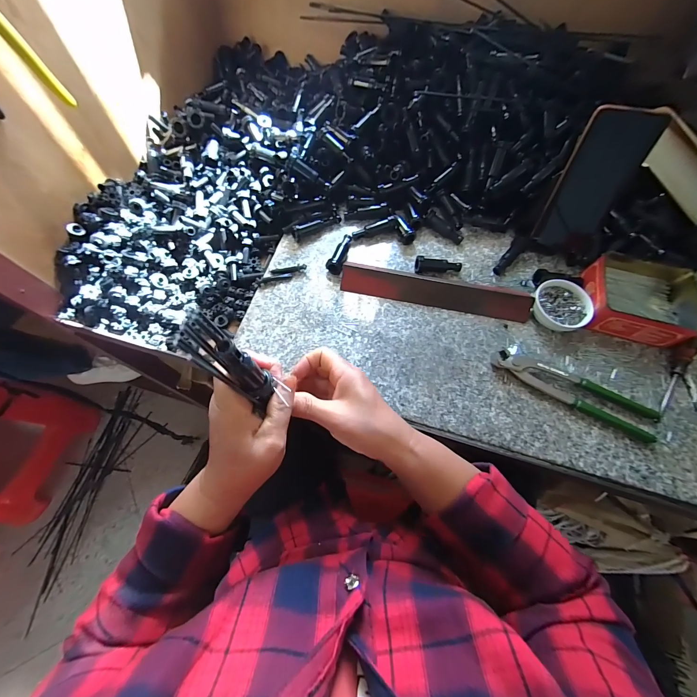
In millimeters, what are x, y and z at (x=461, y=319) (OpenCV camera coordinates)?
(156, -41, 430)

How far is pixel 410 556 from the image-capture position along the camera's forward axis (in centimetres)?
35.6

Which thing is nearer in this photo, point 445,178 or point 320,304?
point 320,304

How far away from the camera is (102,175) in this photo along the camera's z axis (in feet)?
1.43

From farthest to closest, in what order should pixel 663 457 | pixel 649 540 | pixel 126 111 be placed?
pixel 649 540
pixel 126 111
pixel 663 457

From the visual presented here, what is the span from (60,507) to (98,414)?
0.31 metres

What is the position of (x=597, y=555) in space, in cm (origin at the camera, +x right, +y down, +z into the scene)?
(57.5, 47.6, 71.6)

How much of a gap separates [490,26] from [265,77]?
38.7 centimetres

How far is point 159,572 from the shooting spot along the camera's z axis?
0.25 m

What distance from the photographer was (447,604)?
0.723ft

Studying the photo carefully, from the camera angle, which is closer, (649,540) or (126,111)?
(126,111)

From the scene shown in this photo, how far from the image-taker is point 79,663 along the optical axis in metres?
0.23

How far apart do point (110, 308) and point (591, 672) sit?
588mm

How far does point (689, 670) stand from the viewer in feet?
2.78

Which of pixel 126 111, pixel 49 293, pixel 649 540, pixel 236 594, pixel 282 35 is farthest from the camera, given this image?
pixel 649 540

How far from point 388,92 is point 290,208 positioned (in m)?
0.23

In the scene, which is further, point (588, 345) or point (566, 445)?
point (588, 345)

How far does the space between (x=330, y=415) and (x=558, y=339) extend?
0.34 metres

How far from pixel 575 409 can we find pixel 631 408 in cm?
7.1

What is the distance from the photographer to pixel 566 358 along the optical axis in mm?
414

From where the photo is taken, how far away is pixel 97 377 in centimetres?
106.0

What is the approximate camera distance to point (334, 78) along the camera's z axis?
499 mm

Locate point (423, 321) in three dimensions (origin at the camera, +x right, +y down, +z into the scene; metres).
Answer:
(0.103, -0.038, 0.427)
